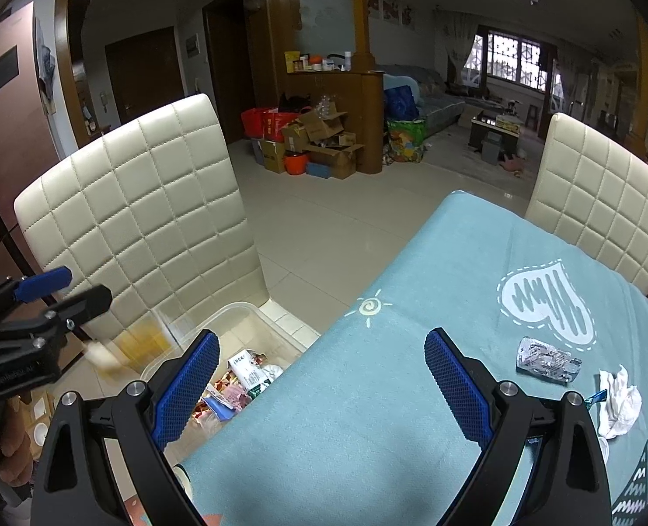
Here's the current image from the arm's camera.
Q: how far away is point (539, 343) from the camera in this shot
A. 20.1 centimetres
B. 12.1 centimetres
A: A
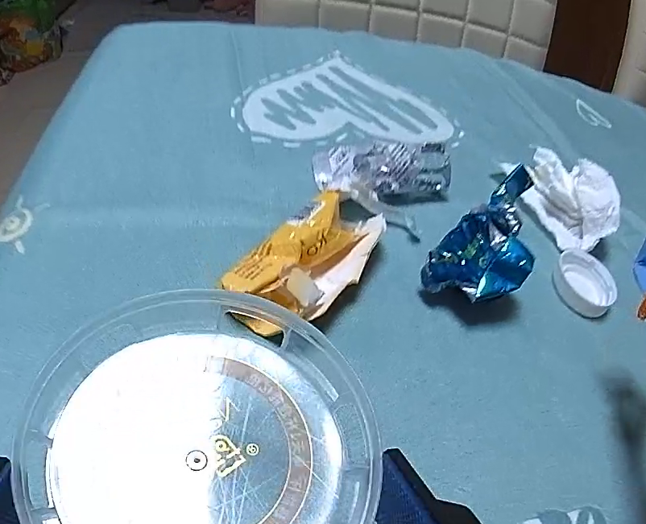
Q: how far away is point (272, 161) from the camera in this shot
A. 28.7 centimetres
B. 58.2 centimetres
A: A
